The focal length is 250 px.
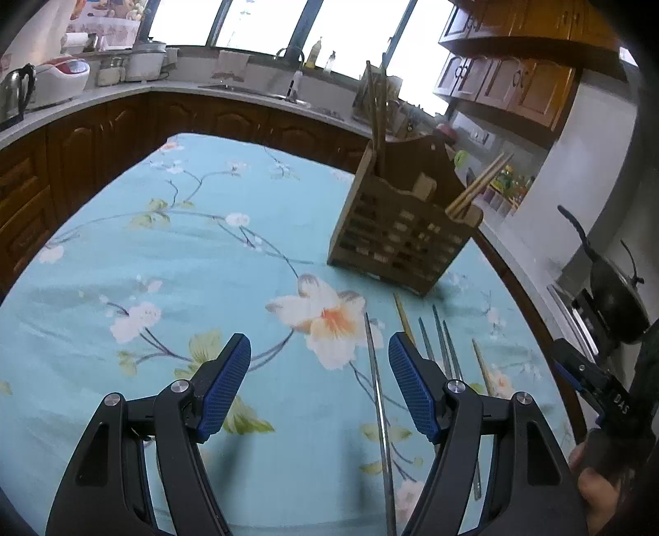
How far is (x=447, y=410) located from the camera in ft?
0.216

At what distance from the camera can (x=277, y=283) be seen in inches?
9.71

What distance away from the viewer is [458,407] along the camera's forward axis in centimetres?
6.2

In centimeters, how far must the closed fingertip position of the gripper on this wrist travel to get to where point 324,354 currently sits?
8.2

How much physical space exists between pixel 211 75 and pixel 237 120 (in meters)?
0.698

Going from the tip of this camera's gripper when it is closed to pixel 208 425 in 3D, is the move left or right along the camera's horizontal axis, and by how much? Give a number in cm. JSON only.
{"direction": "left", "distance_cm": 3.4}

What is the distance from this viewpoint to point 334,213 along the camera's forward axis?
39.9cm

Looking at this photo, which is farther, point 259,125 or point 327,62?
point 327,62

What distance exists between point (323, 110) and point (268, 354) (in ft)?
5.161

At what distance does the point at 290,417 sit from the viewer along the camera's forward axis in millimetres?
155

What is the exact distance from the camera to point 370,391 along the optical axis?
18.9cm

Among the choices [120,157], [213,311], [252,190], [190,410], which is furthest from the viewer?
[120,157]

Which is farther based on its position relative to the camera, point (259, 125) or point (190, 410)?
point (259, 125)

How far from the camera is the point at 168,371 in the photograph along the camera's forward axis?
14.5cm

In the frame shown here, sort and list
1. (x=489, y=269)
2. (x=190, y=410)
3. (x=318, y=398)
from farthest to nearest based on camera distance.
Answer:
(x=489, y=269) > (x=318, y=398) > (x=190, y=410)

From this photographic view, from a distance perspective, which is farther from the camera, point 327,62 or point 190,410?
point 327,62

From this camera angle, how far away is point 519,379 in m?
0.248

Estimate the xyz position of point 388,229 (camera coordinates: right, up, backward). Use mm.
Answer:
(75, 44, -262)

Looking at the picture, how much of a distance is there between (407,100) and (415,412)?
198.0 centimetres

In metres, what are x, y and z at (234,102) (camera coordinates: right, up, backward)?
(-0.400, 0.802, -0.980)

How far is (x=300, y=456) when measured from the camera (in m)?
0.134

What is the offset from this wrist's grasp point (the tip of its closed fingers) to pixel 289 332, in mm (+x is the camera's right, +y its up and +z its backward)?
(-24, -18, -78)

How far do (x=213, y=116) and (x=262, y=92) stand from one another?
0.542 m

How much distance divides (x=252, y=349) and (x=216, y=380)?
110mm

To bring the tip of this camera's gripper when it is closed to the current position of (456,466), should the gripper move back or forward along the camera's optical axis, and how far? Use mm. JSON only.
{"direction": "back", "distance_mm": 88}

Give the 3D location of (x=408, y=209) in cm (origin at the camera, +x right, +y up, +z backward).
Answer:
(9.3, 6.2, -24.4)

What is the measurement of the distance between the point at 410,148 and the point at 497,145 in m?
1.363
